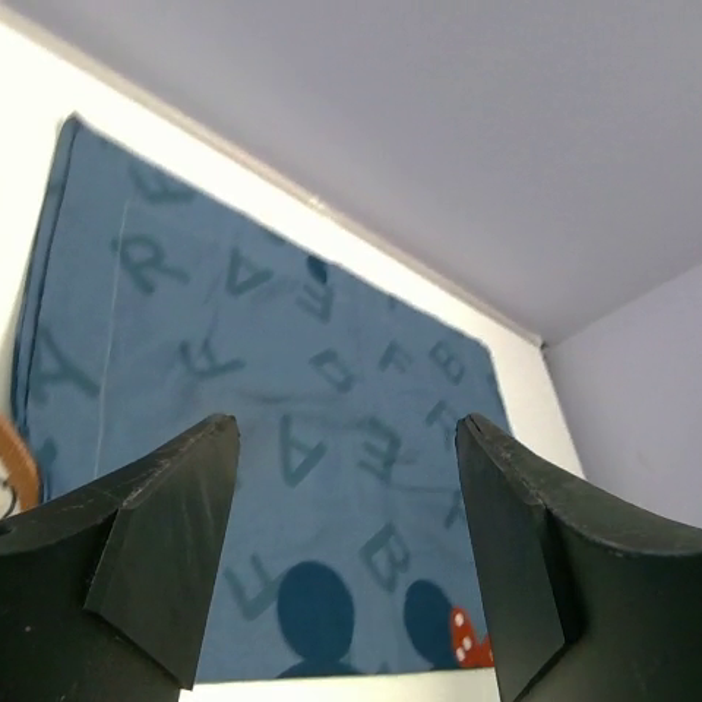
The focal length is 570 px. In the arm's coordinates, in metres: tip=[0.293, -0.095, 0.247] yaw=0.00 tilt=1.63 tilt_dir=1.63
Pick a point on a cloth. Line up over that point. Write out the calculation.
Cloth: pixel (171, 313)
Going straight down, the gripper lands at: (29, 637)
Gap right in the picture: about 0.011 m
Gap up in the picture: about 0.234 m
Picture right, in the arm's axes = (cos(yaw), sin(yaw)) = (cos(0.00), sin(0.00)) = (1.000, 0.000)
Picture up, in the arm's axes = (-sin(yaw), cos(yaw)) = (0.000, 1.000)
Move = gap right * picture right + gap up * picture up = 0.011 * (1.000, 0.000) + 0.234 * (0.000, 1.000) = (0.011, 0.234) m
Target = tip + move = (0.293, -0.095) + (0.011, 0.234) = (0.304, 0.139) m
Distance to move = sqrt(0.011^2 + 0.234^2) = 0.234 m
Lined up before moving (within 0.02 m)? 0.234 >= 0.02, so no
